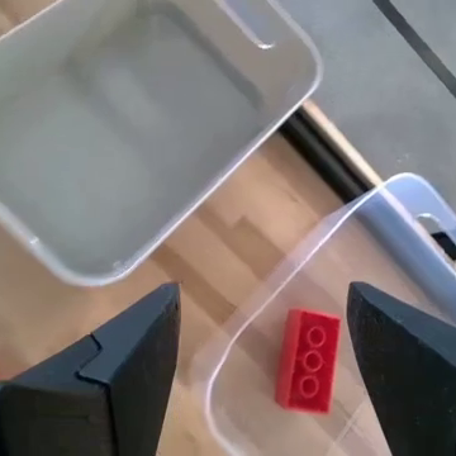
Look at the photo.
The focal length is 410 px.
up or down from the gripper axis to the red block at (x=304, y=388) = down
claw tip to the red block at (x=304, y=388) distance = 19 cm
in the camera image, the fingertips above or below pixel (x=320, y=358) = above
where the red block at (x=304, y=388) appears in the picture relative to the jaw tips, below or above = below
